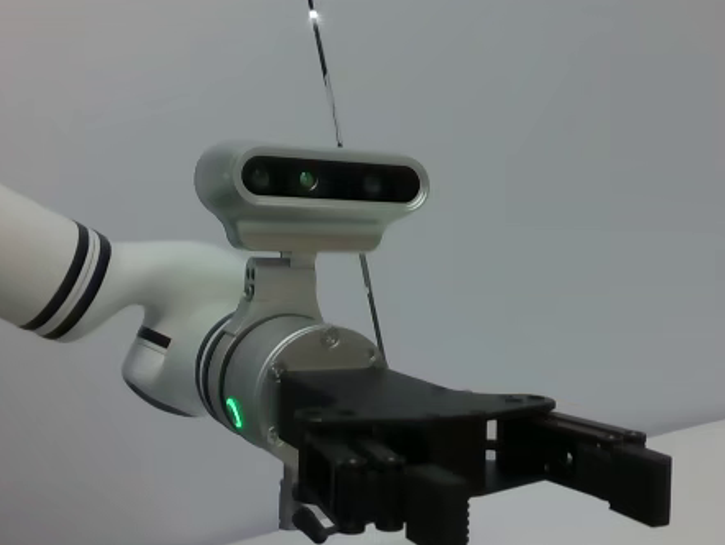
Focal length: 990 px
Which has the lower depth value, the spot at (302, 237) or the spot at (527, 127)? Answer in a sentence.
Answer: Looking at the spot at (302, 237) and the spot at (527, 127), the camera sits closer to the spot at (302, 237).
Not the pixel distance, the real one: how far is the spot at (25, 521) from the spot at (527, 127)? Answer in a sentence.
Answer: A straight line from the spot at (25, 521) to the spot at (527, 127) would be 50.7cm long.
depth check: the spot at (425, 15) beyond the spot at (615, 519)? Return a boolean.
Answer: True
Quick one: depth of the spot at (25, 521)? Answer in a sentence.
Answer: In camera coordinates, the spot at (25, 521) has a depth of 80.0cm.
So how far away from us is the spot at (455, 148) in this picture? Answer in a sentence.
Answer: The spot at (455, 148) is at a depth of 81.4cm.
What's the camera's distance to the spot at (647, 76)? Answer in a sentence.
Answer: The image puts the spot at (647, 76) at a depth of 82.1cm.
